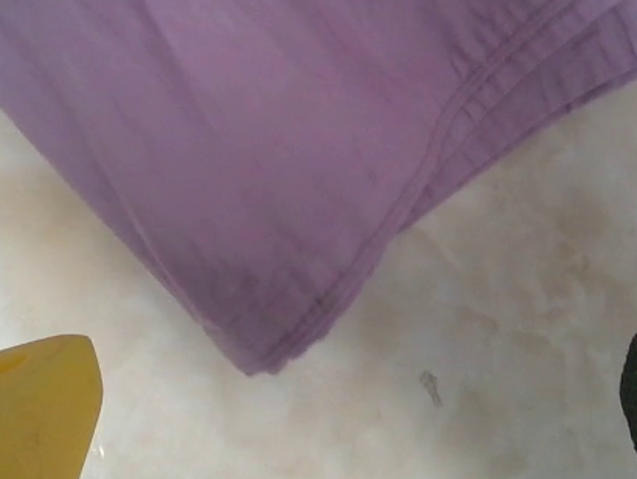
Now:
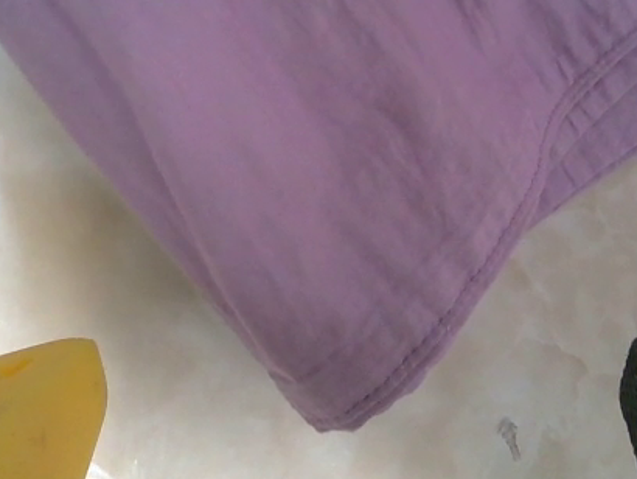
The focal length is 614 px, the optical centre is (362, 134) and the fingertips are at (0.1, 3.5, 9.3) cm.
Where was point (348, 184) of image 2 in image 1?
[257, 167]
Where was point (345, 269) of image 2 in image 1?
[256, 235]
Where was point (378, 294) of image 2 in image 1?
[285, 256]
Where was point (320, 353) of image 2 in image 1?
[239, 305]
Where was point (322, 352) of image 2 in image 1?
[241, 304]
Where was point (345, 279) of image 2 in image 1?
[256, 243]
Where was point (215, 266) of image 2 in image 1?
[149, 239]
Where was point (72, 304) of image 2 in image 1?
[39, 282]
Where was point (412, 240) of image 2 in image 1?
[313, 211]
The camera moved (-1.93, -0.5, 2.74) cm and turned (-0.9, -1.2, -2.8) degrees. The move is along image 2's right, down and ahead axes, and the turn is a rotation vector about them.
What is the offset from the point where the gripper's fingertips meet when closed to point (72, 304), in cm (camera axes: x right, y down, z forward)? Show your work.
Match in image 1: (39, 282)
Lens distortion: small
Without the rotation = (39, 282) rotated by (0.9, 1.2, 2.8) degrees = (50, 255)
Disparity in y = 255 − 304 = -49 px
Pixels from centre = 255 − 134 = 121 px
Depth = (focal length × move down − pixels from centre × move ahead) / disparity = (614 × (-0.5) − 121 × 2.74) / (-49) = (-307 − 331.54) / (-49) = -638.54 / (-49) = 13.0 cm
Right of the camera = (x − centre x) × depth / focal length = (72 − 362) × 13.0 / 614 = -6.1 cm
Down from the camera = (y − centre y) × depth / focal length = (304 − 134) × 13.0 / 614 = 3.6 cm
Offset = (right, down, depth) − fingertips = (-6.1, 3.6, 13.0) − (0.1, 3.5, 9.3) = (-6.2, 0.1, 3.7) cm
Would the fingertips close on that exact spot? no
